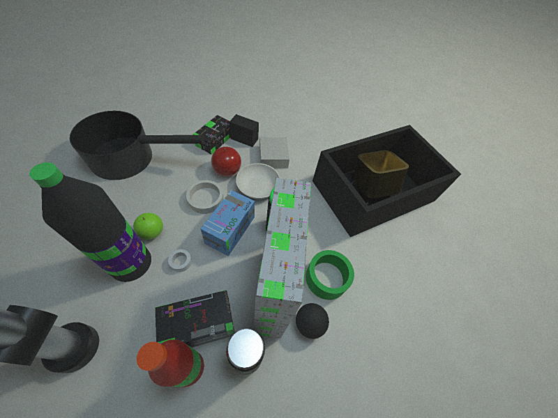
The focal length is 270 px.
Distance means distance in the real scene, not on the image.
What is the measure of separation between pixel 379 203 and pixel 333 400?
0.41 metres

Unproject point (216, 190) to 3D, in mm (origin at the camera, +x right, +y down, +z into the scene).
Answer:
(-170, -50, 738)

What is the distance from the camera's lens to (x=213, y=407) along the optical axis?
48.1 centimetres

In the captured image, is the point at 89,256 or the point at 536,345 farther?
the point at 536,345

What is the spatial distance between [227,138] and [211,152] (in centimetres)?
7.7

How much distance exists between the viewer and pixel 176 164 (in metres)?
0.78

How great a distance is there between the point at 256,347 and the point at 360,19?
5.397ft

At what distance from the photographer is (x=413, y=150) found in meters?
0.78

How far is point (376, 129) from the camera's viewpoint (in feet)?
3.09

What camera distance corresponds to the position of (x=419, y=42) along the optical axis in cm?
134.0

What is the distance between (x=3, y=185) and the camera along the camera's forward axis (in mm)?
692

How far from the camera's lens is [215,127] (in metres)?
0.81

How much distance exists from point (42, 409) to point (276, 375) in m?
0.40

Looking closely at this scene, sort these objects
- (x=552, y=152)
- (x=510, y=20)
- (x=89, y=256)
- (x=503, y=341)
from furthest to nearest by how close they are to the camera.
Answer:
(x=510, y=20), (x=552, y=152), (x=503, y=341), (x=89, y=256)

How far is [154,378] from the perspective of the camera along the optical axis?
370 mm

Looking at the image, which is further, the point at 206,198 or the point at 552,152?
the point at 552,152

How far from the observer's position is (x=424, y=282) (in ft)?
2.12

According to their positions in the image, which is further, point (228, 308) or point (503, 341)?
point (503, 341)

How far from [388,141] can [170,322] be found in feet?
2.32

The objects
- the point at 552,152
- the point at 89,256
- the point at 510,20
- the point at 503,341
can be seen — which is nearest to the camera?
the point at 89,256

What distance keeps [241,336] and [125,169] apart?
54.4 cm

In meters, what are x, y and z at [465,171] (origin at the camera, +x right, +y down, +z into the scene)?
(0.595, -0.119, 0.867)

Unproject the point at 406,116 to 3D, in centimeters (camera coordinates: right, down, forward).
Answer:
(47.1, -34.0, 100.0)
